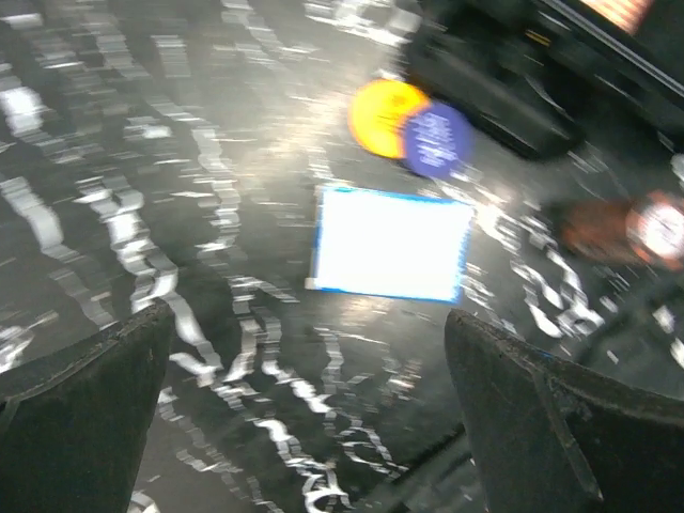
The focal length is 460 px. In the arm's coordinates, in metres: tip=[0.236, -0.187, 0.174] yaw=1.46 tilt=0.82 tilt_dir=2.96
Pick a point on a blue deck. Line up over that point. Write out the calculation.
Blue deck: at (392, 244)
Spot straight below the gripper: (292, 273)
Offset right in the picture: about 0.060 m
Offset up in the picture: about 0.020 m
Picture right, in the arm's axes = (cos(yaw), sin(yaw)) = (cos(1.46), sin(1.46)) = (0.111, 0.994)
Picture up, in the arm's axes = (-sin(yaw), cos(yaw)) = (-0.994, 0.111)
Move = offset right * picture right + offset up * picture up = 0.060 * (0.111, 0.994) + 0.020 * (-0.994, 0.111) = (-0.013, 0.062) m
New position = tip + move = (0.236, -0.187) + (-0.013, 0.062) = (0.223, -0.125) m
Length of the move = sqrt((-0.013)^2 + 0.062^2) = 0.063 m
Already lined up (within 0.02 m)? 0.063 >= 0.02, so no
